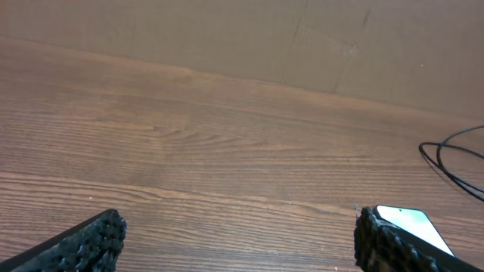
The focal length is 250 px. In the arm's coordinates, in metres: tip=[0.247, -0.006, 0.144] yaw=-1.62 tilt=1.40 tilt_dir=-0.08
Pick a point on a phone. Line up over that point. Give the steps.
Phone: at (411, 219)
Spot straight below the gripper: below the picture
Offset right in the picture ≈ 0.260 m
Offset up in the picture ≈ 0.140 m
Picture right, in the arm's axes = (cos(yaw), sin(yaw)) = (cos(-1.62), sin(-1.62)) = (-0.049, -0.999)
Picture up, in the arm's axes = (-sin(yaw), cos(yaw)) = (0.999, -0.049)
Move = offset right * picture right + offset up * picture up = 0.260 * (-0.049, -0.999) + 0.140 * (0.999, -0.049) = (0.127, -0.267) m
Goal = tip + move = (0.247, -0.006) + (0.127, -0.267) = (0.374, -0.273) m
Length of the move = sqrt(0.127^2 + (-0.267)^2) = 0.296 m
Lined up to begin with (within 0.02 m)? 0.296 >= 0.02, so no
